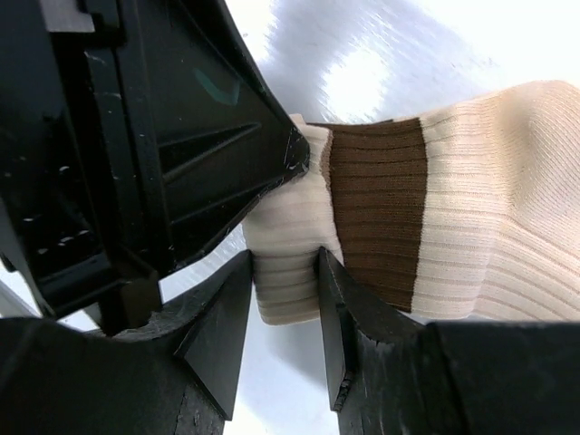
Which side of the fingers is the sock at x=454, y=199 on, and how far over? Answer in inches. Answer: 2.4in right.
